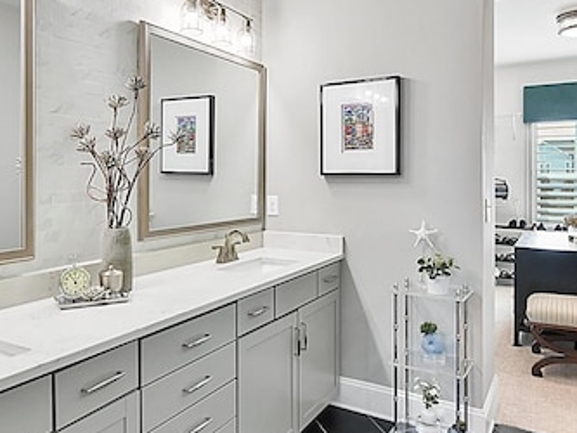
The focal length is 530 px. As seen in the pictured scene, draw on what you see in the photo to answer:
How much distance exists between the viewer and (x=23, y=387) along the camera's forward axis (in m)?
1.28

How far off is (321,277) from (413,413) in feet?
2.95

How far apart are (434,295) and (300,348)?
2.41 ft

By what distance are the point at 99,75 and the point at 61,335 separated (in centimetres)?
115

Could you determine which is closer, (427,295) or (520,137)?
(427,295)

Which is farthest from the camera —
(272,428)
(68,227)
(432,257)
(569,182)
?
(569,182)

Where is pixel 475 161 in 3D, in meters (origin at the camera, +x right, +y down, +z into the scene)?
(0.95, -0.29, 2.80)

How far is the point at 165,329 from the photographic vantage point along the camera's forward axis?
5.73ft

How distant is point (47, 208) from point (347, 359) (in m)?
1.95

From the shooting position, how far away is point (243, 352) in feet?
7.20

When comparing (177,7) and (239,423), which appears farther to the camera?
(177,7)

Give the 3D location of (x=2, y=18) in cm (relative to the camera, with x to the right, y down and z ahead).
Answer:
(-101, -70, 178)

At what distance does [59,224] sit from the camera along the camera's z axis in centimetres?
204

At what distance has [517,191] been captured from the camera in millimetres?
6978

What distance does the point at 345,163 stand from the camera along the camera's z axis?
121 inches

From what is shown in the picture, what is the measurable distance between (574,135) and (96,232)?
6.23 m

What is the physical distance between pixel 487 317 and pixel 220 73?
1.95 metres

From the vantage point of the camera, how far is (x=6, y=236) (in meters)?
1.84

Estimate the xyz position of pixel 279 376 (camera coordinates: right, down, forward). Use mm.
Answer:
(-47, 728, 2500)

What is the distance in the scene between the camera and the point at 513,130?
6.89 m

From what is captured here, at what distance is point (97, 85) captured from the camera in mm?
2177

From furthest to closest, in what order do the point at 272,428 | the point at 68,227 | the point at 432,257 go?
the point at 432,257, the point at 272,428, the point at 68,227

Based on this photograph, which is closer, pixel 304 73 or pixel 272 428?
pixel 272 428
